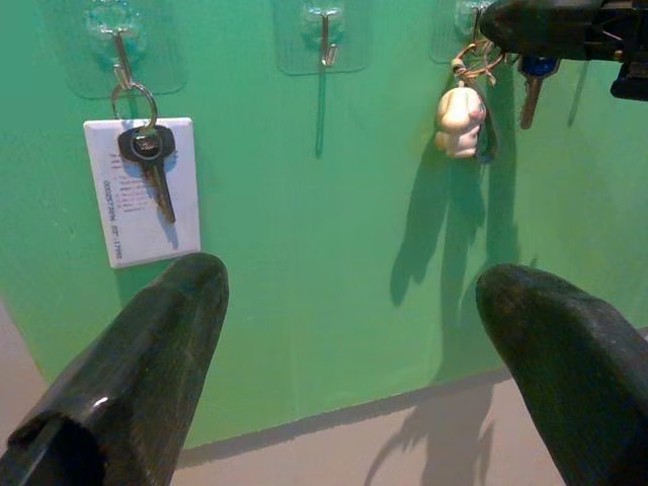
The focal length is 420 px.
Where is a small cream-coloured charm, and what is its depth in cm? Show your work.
Position in the image: (462, 110)
Edges: (451, 157), (468, 87)
Span in pixels = sqrt((468 - 451)**2 + (157 - 87)**2) = 72 px
Physical span ~ 4.0 cm
Distance from the camera = focal length * physical span / span in pixels = 420 * 4.0 / 72 = 23.3 cm
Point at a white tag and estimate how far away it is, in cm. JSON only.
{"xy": [140, 237], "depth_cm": 23.7}
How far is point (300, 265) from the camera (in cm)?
29.1
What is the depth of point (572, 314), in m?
0.072
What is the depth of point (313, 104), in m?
0.238
